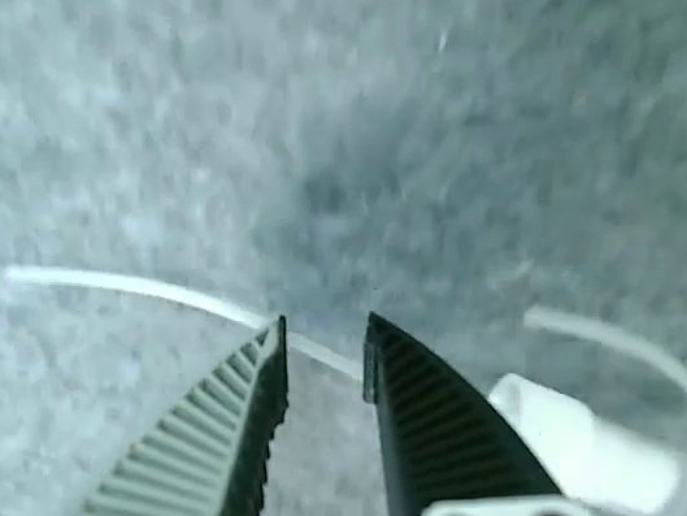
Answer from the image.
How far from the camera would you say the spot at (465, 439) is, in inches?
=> ~3.8 in
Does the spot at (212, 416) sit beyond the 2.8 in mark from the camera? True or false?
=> True
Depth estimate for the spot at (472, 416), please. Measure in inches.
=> ~3.9 in
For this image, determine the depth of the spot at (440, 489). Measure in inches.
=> ~3.4 in
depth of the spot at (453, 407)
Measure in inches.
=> ~4.0 in
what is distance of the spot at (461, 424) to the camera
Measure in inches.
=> ~3.9 in
